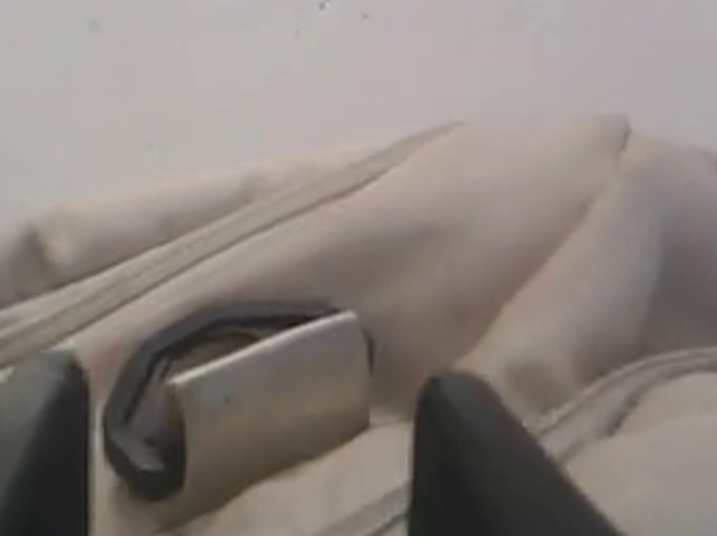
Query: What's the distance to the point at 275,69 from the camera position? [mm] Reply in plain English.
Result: In camera coordinates, the point at 275,69 has a depth of 445 millimeters.
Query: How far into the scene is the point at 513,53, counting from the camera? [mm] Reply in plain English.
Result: As far as I can tell, the point at 513,53 is 447 millimeters from the camera.
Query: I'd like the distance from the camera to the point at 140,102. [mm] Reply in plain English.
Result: The depth of the point at 140,102 is 442 millimeters.
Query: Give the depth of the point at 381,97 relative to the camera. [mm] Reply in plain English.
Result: The distance from the camera to the point at 381,97 comes out to 442 millimeters.
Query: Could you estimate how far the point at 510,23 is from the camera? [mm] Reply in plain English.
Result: The z-distance from the camera to the point at 510,23 is 451 millimeters.
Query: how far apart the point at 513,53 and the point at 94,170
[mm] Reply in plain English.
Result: A string stretched from the point at 513,53 to the point at 94,170 would measure 143 millimeters.
